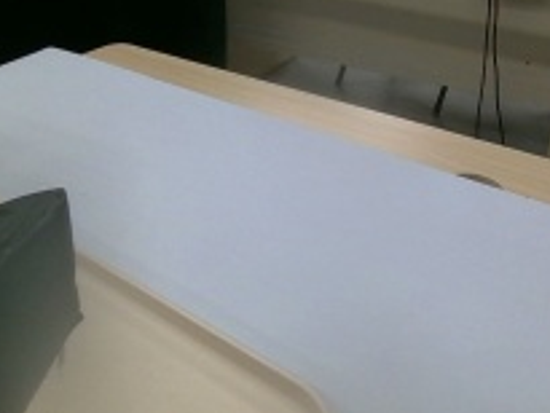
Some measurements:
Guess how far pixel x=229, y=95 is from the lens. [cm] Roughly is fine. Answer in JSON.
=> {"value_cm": 65}
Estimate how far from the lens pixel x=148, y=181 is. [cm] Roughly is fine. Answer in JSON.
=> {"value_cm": 46}
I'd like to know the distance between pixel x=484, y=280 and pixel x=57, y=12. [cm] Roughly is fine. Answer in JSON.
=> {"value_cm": 105}
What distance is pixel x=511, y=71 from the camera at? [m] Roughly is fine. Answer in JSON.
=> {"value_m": 1.50}
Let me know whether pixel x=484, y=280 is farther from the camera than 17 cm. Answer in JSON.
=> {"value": true}
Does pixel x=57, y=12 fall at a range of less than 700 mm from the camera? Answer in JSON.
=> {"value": false}
